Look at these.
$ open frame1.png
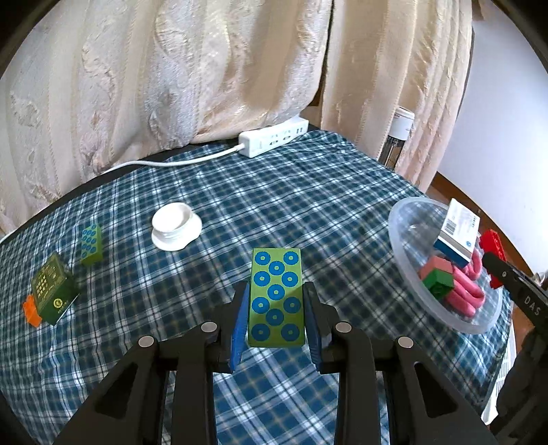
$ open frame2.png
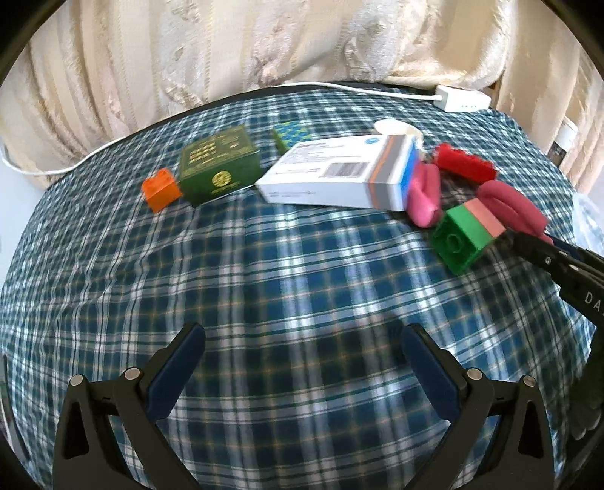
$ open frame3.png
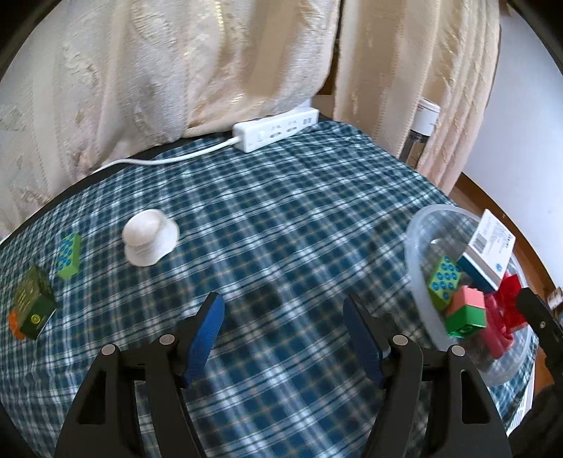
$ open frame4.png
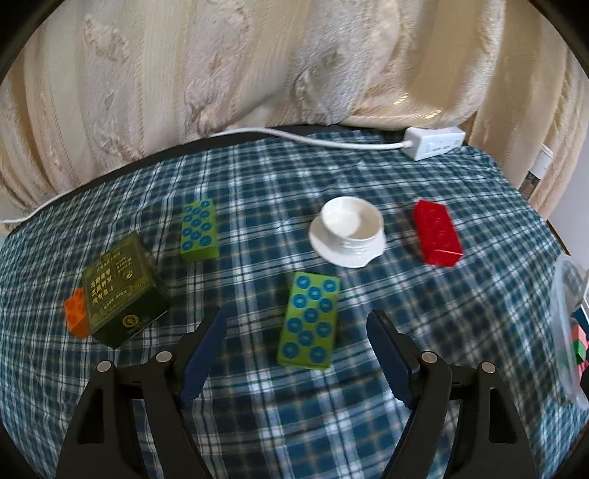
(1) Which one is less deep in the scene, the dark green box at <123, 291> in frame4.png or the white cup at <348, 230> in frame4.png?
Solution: the dark green box
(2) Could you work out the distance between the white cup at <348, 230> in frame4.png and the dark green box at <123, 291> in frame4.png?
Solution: 6.5 inches
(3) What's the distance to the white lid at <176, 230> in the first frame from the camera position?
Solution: 8.3 inches
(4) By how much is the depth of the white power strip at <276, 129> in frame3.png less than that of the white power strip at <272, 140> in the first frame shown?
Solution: 2.0 inches
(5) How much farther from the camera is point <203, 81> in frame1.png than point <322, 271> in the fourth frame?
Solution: 4.2 inches
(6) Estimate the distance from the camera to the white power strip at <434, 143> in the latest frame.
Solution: 10.8 inches
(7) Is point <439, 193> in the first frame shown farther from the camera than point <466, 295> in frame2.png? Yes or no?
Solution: yes
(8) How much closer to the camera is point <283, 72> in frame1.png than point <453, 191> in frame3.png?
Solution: 55.8 inches
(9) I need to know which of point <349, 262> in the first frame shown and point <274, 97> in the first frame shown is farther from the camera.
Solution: point <274, 97> in the first frame shown
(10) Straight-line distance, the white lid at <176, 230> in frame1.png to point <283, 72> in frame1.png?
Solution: 12.2 inches
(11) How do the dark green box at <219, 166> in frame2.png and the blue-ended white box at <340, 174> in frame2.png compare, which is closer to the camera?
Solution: the blue-ended white box
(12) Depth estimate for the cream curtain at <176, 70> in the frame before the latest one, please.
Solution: 8.0 inches
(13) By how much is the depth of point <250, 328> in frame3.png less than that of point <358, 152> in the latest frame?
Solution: 5.1 inches
